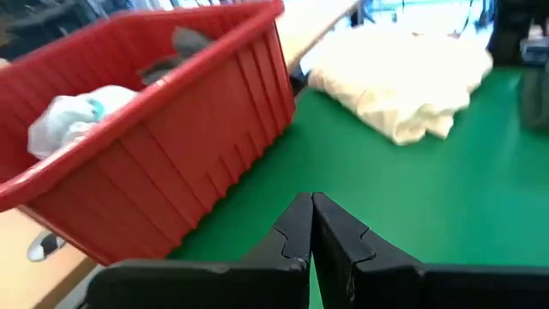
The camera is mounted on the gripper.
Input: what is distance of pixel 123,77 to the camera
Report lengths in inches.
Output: 29.4
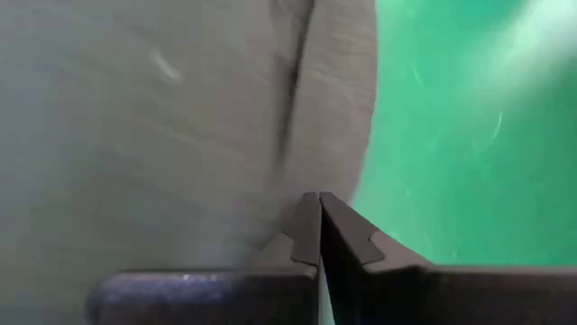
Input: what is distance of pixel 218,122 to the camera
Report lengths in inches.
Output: 4.6
